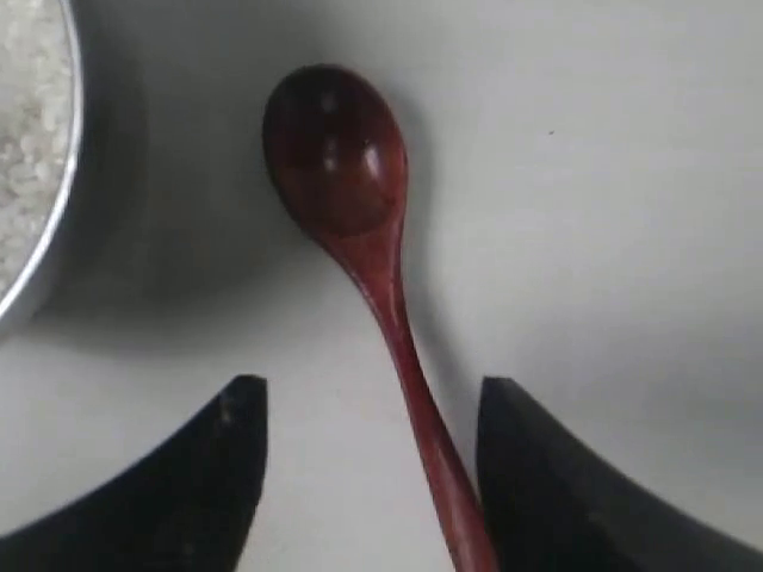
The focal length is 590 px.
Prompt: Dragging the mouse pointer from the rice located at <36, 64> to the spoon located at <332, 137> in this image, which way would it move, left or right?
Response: right

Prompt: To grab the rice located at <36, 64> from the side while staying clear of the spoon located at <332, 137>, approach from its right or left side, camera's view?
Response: left

